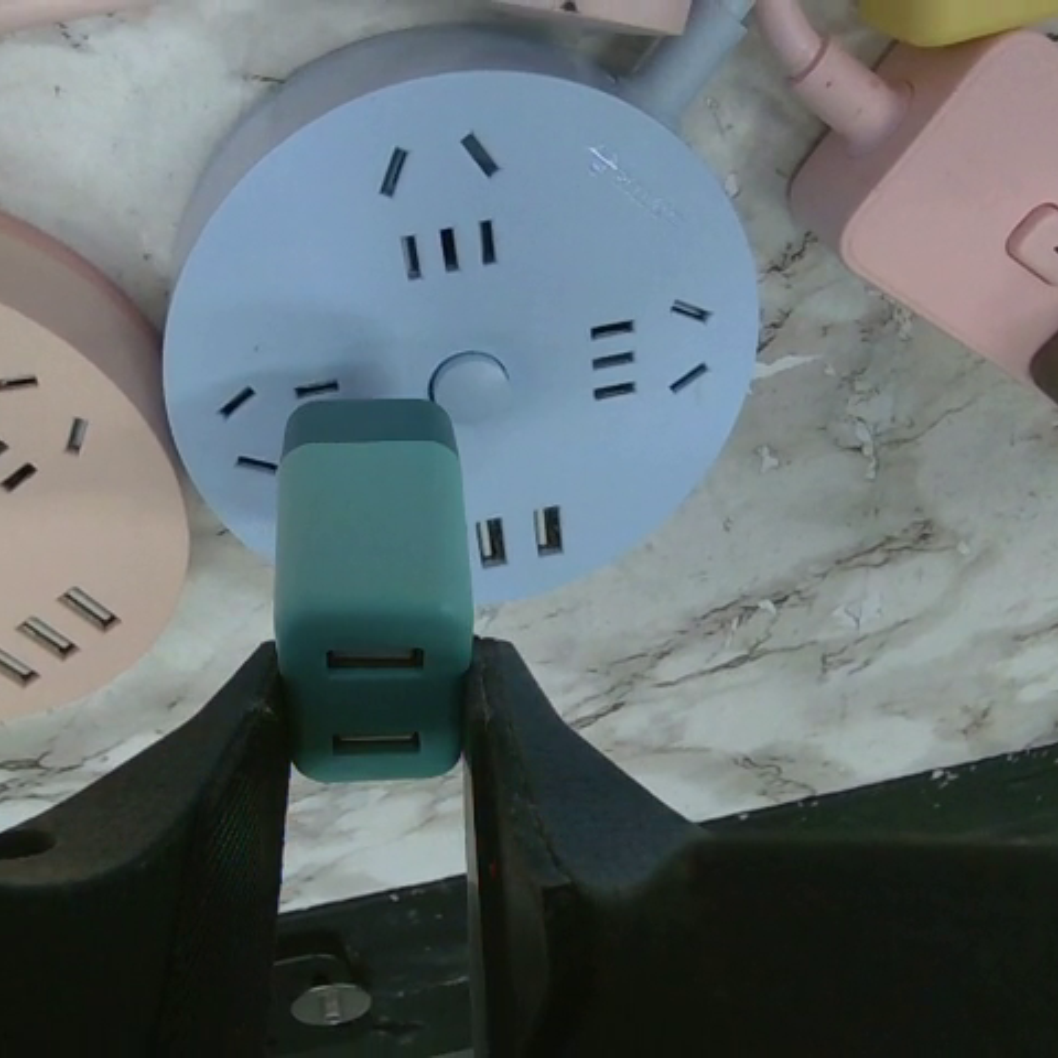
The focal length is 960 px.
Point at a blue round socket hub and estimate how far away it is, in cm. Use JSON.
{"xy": [463, 236], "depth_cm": 15.4}
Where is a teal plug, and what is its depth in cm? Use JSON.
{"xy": [371, 607], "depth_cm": 12.1}
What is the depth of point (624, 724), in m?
0.286
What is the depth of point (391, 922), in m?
0.339
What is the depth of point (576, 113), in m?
0.144
